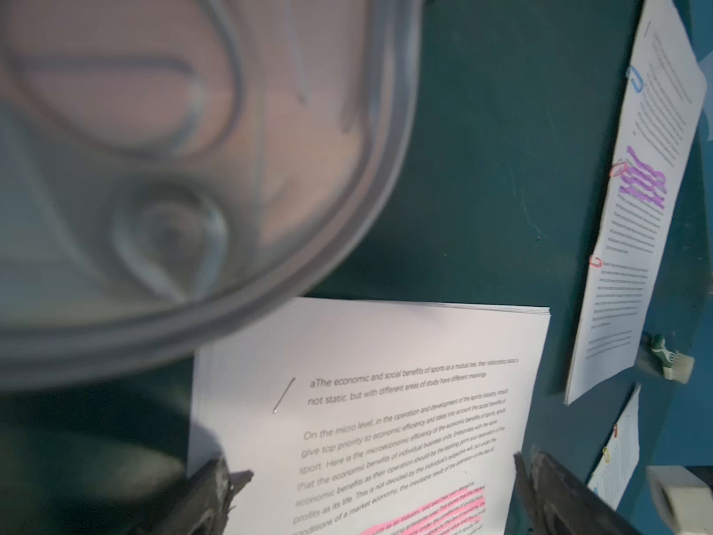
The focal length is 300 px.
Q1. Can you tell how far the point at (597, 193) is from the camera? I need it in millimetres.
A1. 207 millimetres

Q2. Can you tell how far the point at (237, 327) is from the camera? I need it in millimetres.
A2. 92 millimetres

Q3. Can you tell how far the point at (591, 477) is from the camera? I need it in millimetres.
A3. 313 millimetres

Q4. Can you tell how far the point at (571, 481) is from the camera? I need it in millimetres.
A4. 71 millimetres

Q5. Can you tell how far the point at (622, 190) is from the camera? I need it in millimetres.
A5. 227 millimetres

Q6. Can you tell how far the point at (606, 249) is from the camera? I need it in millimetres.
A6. 230 millimetres

